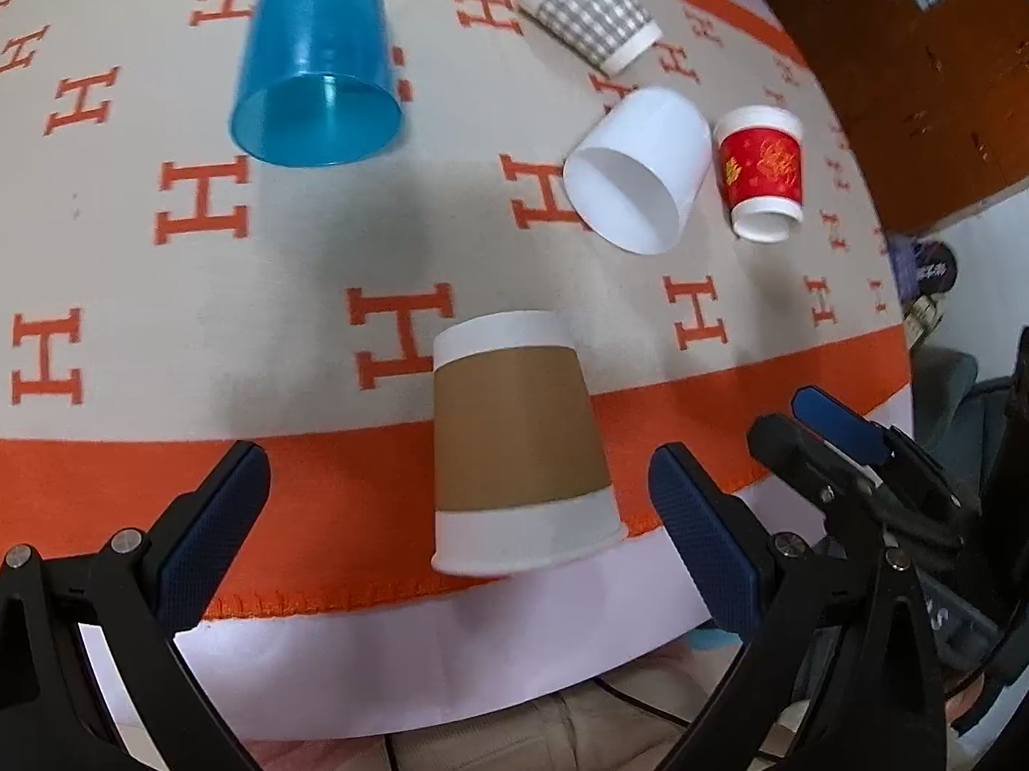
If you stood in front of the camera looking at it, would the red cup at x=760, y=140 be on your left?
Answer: yes
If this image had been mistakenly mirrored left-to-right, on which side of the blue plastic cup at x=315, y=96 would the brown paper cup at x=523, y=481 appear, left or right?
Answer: left
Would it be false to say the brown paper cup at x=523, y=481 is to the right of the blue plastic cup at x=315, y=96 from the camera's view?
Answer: no
